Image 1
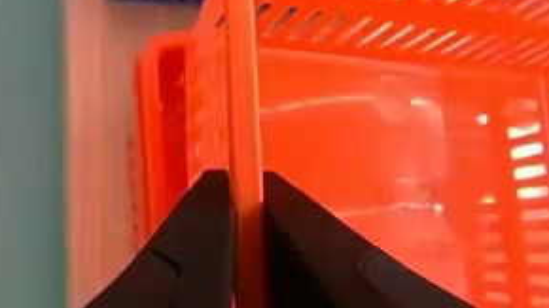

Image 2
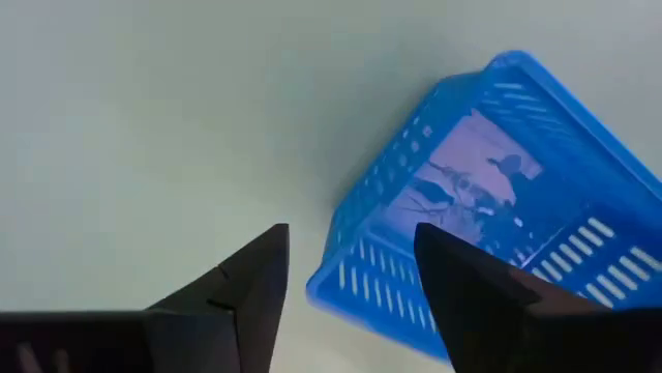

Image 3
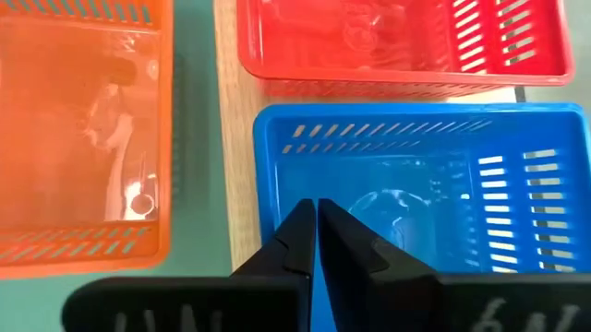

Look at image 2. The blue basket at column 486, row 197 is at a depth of 17.6 centimetres.
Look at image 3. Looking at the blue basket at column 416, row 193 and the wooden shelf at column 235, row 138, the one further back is the blue basket.
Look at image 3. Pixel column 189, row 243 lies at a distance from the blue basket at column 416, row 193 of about 14.4 centimetres.
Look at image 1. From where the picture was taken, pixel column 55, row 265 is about 23.3 centimetres away.
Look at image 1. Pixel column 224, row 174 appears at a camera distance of 10.2 centimetres.
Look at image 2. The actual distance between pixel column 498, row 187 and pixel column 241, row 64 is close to 14.1 centimetres.
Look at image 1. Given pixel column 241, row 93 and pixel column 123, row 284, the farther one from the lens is pixel column 241, row 93.
